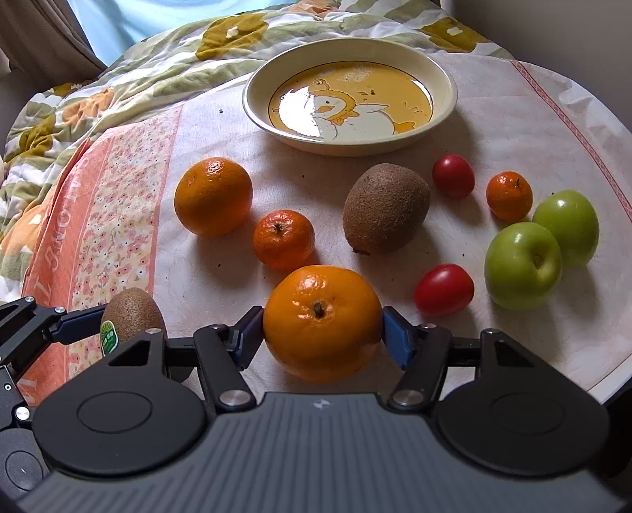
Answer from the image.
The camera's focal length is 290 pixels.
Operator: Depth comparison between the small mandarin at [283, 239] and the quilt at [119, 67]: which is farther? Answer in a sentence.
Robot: Between the small mandarin at [283, 239] and the quilt at [119, 67], the object deeper in the scene is the quilt.
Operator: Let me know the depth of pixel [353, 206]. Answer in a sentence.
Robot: The distance from the camera to pixel [353, 206] is 0.175 metres.
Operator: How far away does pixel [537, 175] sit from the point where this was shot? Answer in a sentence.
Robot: The range from the camera to pixel [537, 175] is 0.208 metres.
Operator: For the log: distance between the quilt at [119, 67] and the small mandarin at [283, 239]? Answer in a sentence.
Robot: Taking depth into account, the quilt at [119, 67] and the small mandarin at [283, 239] are 1.332 metres apart.
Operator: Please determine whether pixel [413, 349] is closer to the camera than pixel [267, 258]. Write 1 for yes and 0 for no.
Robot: 1
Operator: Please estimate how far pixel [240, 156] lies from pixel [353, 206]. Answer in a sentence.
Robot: The real-world distance between pixel [240, 156] and pixel [353, 206] is approximately 0.132 metres.
